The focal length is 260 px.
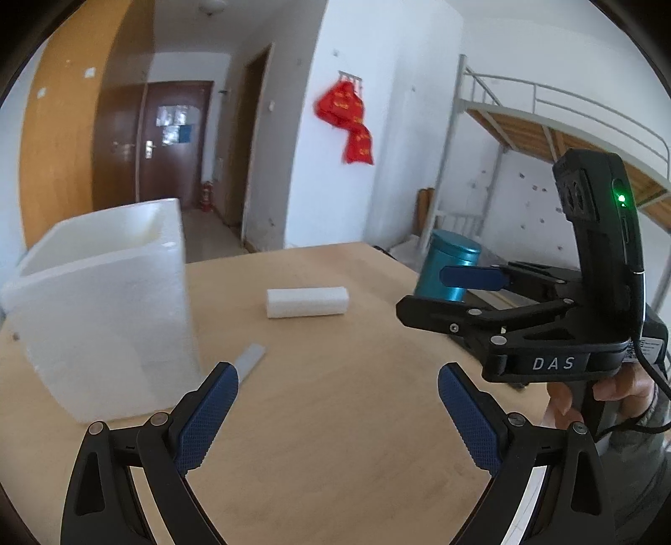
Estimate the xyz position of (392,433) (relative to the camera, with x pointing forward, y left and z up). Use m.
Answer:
(0.223, -0.055, -0.140)

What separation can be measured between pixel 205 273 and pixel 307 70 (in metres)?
1.54

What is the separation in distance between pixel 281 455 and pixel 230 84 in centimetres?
380.9

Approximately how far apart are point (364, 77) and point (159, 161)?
303.3 centimetres

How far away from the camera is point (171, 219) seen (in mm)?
182

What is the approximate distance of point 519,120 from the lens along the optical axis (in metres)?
0.94

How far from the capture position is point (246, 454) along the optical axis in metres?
0.18

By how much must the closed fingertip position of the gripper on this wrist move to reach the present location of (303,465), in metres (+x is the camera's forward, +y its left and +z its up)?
(0.052, 0.028, -0.113)

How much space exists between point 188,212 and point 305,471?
13.153ft

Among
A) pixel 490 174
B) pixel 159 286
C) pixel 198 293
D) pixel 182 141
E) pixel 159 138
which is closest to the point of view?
pixel 159 286

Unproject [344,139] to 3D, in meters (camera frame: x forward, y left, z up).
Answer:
(1.556, -0.048, 1.043)

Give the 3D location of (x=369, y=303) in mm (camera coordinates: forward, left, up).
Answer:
(434, -54, -20)

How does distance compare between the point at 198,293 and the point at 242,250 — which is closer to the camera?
the point at 198,293

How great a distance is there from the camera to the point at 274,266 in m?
0.49

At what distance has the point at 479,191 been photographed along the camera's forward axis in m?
2.01

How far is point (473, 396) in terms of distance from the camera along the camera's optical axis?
0.267 feet

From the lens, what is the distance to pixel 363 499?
0.524ft

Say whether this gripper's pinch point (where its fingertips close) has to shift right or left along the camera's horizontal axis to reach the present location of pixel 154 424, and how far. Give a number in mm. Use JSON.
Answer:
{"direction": "left", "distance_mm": 61}

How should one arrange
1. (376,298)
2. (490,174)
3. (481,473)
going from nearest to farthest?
(481,473) → (376,298) → (490,174)

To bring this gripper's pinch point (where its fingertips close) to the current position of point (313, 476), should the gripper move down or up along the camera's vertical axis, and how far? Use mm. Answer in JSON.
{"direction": "down", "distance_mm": 119}

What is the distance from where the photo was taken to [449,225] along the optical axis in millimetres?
1797

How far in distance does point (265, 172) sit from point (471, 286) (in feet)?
6.44

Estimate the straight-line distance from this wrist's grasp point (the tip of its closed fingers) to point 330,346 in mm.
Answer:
197

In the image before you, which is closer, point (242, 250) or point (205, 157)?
point (242, 250)

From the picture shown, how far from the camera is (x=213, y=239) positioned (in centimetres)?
247.5

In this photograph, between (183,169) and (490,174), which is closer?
(490,174)

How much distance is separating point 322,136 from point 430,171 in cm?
129.4
